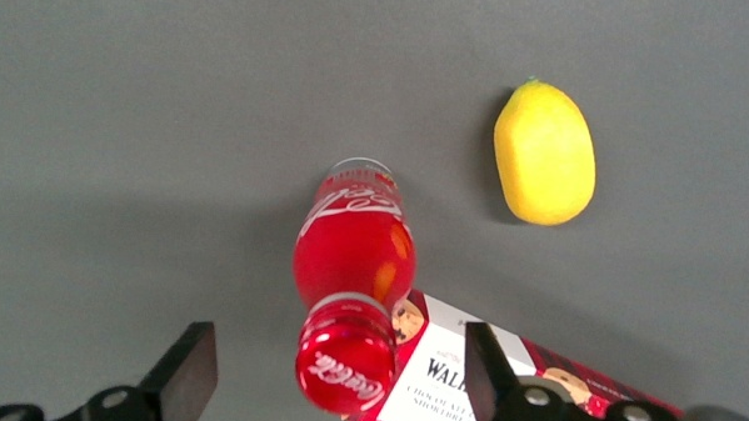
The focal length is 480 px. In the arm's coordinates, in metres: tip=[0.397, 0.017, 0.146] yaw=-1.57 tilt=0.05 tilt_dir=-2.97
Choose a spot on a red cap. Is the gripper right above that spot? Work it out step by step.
Red cap: at (345, 367)
Where the gripper would land: (334, 335)
Error right in the image ≈ 0.004 m
Error up in the image ≈ 0.002 m
Image right, in the arm's axes = (cos(yaw), sin(yaw)) = (cos(-1.57), sin(-1.57)) = (0.001, -1.000)
Image up, in the arm's axes = (-sin(yaw), cos(yaw)) = (1.000, 0.001)
Move = error right × image right + error up × image up = 0.004 × (0.001, -1.000) + 0.002 × (1.000, 0.001) = (0.002, -0.004) m
Goal = tip + move = (0.397, 0.017) + (0.002, -0.004) = (0.399, 0.013) m
Length of the move = √(0.002² + (-0.004)²) = 0.004 m
Lined up (within 0.02 m)? 0.004 < 0.02, so yes
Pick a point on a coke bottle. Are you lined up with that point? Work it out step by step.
Coke bottle: at (353, 270)
Where the gripper would land: (334, 335)
Error right in the image ≈ 0.006 m
Error up in the image ≈ 0.014 m
Image right, in the arm's axes = (cos(yaw), sin(yaw)) = (cos(-1.57), sin(-1.57)) = (0.001, -1.000)
Image up, in the arm's axes = (-sin(yaw), cos(yaw)) = (1.000, 0.001)
Move = error right × image right + error up × image up = 0.006 × (0.001, -1.000) + 0.014 × (1.000, 0.001) = (0.014, -0.006) m
Goal = tip + move = (0.397, 0.017) + (0.014, -0.006) = (0.411, 0.011) m
Length of the move = √(0.014² + (-0.006)²) = 0.015 m
Lined up (within 0.02 m)? 0.015 < 0.02, so yes
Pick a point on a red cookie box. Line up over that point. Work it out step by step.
Red cookie box: at (437, 380)
Where the gripper would land: (334, 335)
Error right in the image ≈ 0.052 m
Error up in the image ≈ -0.099 m
Image right, in the arm's axes = (cos(yaw), sin(yaw)) = (cos(-1.57), sin(-1.57)) = (0.001, -1.000)
Image up, in the arm's axes = (-sin(yaw), cos(yaw)) = (1.000, 0.001)
Move = error right × image right + error up × image up = 0.052 × (0.001, -1.000) + (-0.099) × (1.000, 0.001) = (-0.099, -0.052) m
Goal = tip + move = (0.397, 0.017) + (-0.099, -0.052) = (0.298, -0.035) m
Length of the move = √((-0.099)² + (-0.052)²) = 0.112 m
Lined up to begin with (within 0.02 m)? 0.112 ≥ 0.02, so no
